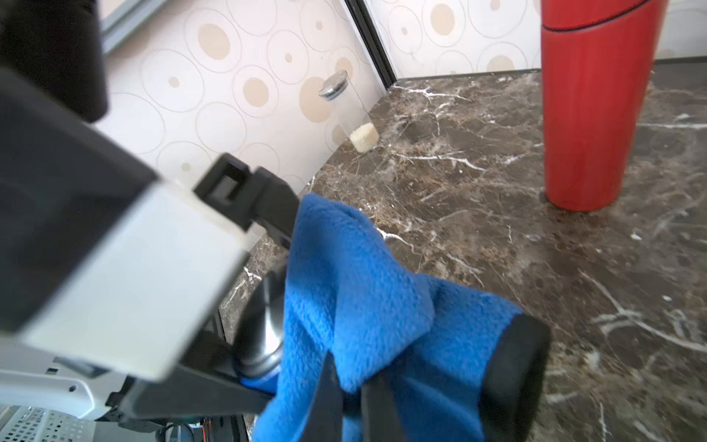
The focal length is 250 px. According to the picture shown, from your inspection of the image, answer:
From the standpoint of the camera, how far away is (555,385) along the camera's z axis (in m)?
0.216

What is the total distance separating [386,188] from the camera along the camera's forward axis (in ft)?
1.550

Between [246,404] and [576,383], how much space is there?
26.3 cm

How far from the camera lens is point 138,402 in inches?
3.54

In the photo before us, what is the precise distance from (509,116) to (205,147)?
2.001 ft

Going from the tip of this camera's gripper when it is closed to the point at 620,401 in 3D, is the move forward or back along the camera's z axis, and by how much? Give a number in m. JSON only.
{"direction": "forward", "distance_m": 0.098}

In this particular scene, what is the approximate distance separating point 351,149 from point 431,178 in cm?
26.3

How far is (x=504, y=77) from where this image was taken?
466mm

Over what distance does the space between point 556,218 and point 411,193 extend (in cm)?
20.0

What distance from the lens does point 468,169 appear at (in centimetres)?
39.4

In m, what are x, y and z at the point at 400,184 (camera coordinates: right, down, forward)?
(0.088, -0.061, 0.461)

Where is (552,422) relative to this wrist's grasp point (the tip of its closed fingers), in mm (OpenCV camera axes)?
(166, 107, 111)

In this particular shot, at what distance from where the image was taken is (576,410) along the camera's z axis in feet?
0.663

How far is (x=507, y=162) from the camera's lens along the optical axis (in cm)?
36.2

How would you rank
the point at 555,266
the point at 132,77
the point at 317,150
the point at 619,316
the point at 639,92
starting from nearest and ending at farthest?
the point at 639,92, the point at 619,316, the point at 555,266, the point at 132,77, the point at 317,150

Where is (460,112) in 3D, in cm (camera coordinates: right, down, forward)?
(20.8, -19.2, 47.7)

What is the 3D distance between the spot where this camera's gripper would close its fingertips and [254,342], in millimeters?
50

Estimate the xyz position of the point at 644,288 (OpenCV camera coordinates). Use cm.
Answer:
(25.9, 5.7, 21.9)

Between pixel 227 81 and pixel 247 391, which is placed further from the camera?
pixel 227 81

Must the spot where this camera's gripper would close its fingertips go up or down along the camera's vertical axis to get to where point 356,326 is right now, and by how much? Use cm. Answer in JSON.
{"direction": "up", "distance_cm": 2.1}

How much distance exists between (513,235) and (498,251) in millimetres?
25

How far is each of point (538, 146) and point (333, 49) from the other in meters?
0.538

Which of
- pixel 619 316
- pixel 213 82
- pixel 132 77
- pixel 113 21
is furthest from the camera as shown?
pixel 213 82

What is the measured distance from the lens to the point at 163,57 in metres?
0.472

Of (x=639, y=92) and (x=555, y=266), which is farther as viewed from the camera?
(x=555, y=266)

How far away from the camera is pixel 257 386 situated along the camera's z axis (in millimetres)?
111
